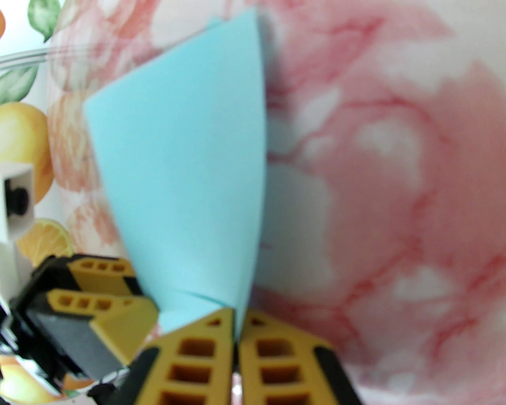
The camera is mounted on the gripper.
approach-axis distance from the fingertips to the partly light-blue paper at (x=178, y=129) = 32 mm.
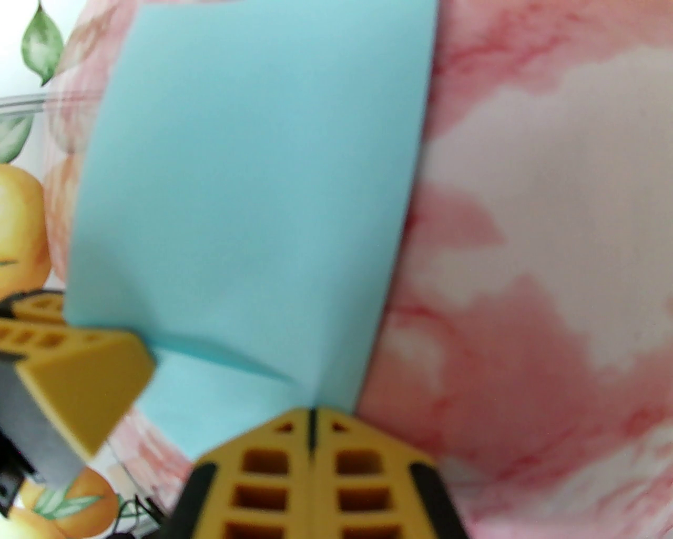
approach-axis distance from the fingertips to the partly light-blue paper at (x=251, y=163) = 22 mm.
